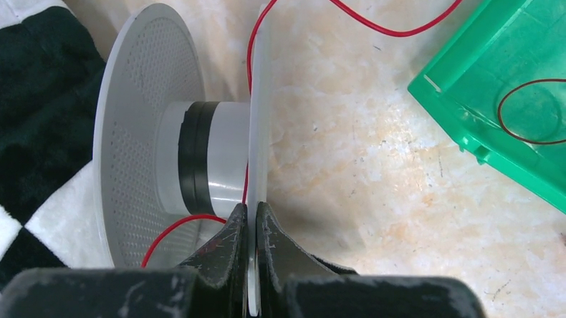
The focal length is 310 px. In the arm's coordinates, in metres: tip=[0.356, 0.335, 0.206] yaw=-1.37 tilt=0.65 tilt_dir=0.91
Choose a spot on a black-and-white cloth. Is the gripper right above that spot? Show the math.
Black-and-white cloth: pixel (31, 63)
Spot straight below the gripper: (339, 122)
Error right in the image ≈ -0.248 m
Error up in the image ≈ 0.055 m
Image right, in the arm's axes = (cos(yaw), sin(yaw)) = (cos(-1.37), sin(-1.37)) = (0.199, -0.980)
Image up, in the arm's axes = (-sin(yaw), cos(yaw)) = (0.980, 0.199)
Move = error right × image right + error up × image up = -0.248 × (0.199, -0.980) + 0.055 × (0.980, 0.199) = (0.005, 0.254) m
Target = tip + move = (0.356, 0.335) + (0.005, 0.254) = (0.361, 0.589) m
Distance to move = √(0.005² + 0.254²) = 0.254 m
Lined up (within 0.02 m)? 0.254 ≥ 0.02, so no
